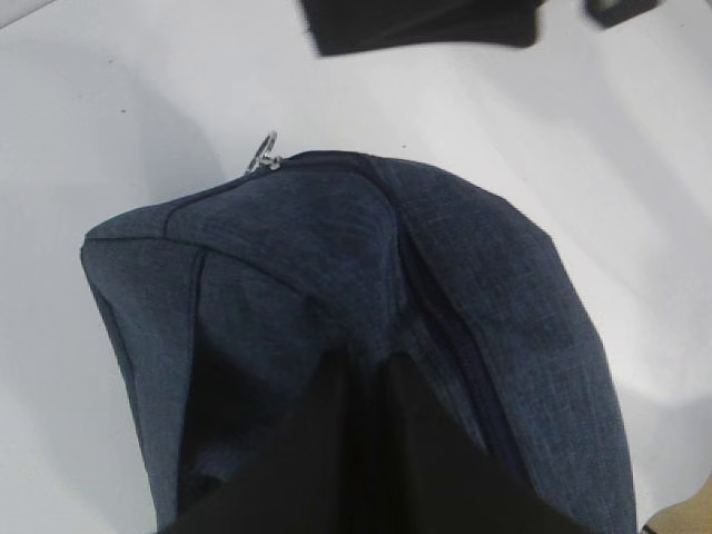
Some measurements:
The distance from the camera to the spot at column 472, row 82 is 18.6 inches.
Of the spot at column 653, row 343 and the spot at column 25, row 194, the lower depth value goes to the spot at column 25, row 194.
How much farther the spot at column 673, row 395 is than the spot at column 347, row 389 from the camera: 14.0 inches.
